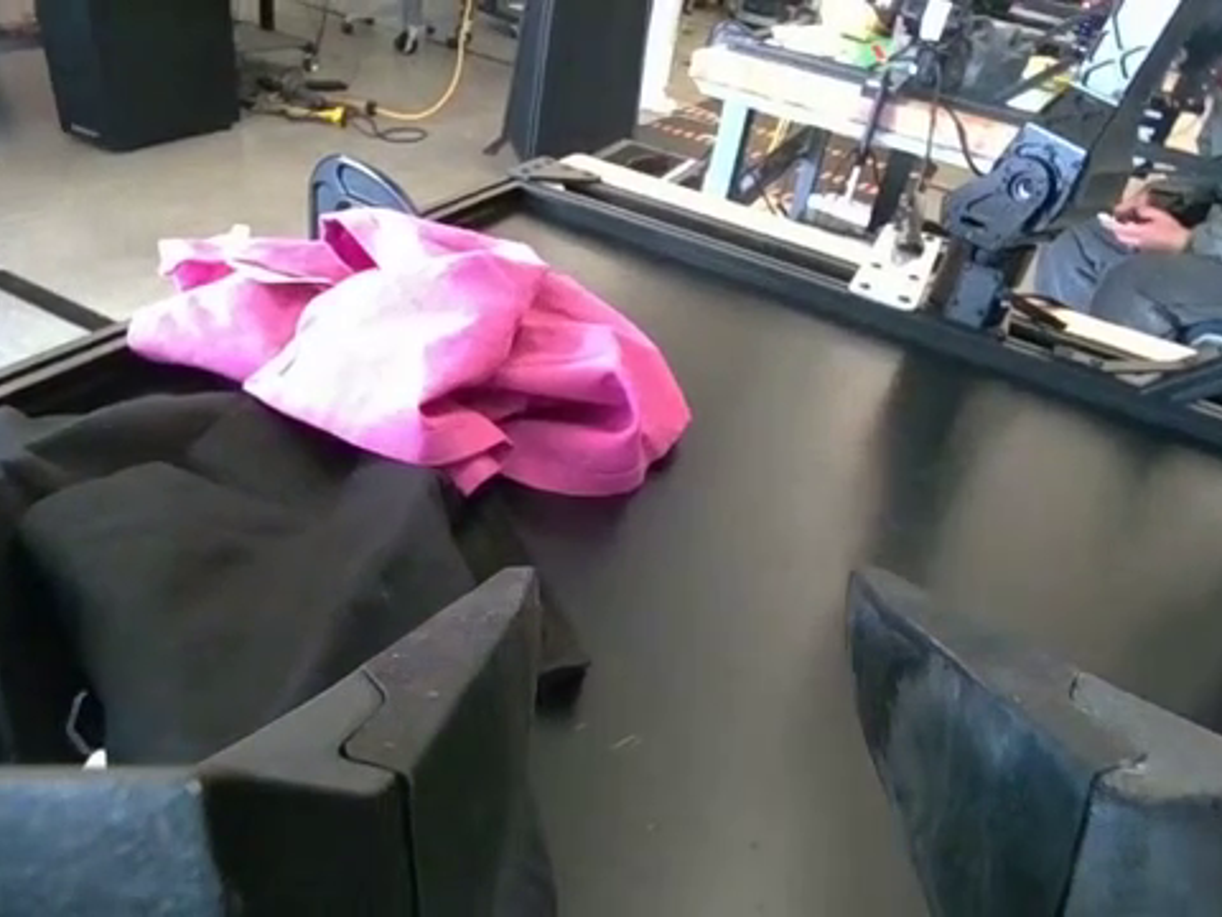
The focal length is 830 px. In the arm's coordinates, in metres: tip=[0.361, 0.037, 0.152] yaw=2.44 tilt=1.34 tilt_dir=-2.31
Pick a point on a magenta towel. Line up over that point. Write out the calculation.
Magenta towel: pixel (398, 329)
Going straight down, the gripper lands: below the image
Gap right in the image ~ -0.095 m
Gap up in the image ~ 0.238 m
Image right, in the arm's axes = (cos(yaw), sin(yaw)) = (cos(2.44), sin(2.44)) = (-0.764, 0.645)
Image up, in the arm's axes = (-sin(yaw), cos(yaw)) = (-0.645, -0.764)
Move = gap right * image right + gap up * image up = -0.095 * (-0.764, 0.645) + 0.238 * (-0.645, -0.764) = (-0.081, -0.243) m
Goal = tip + move = (0.361, 0.037) + (-0.081, -0.243) = (0.280, -0.206) m
Distance to move = sqrt((-0.081)**2 + (-0.243)**2) = 0.256 m
Lined up before moving (within 0.02 m)? 0.256 >= 0.02, so no
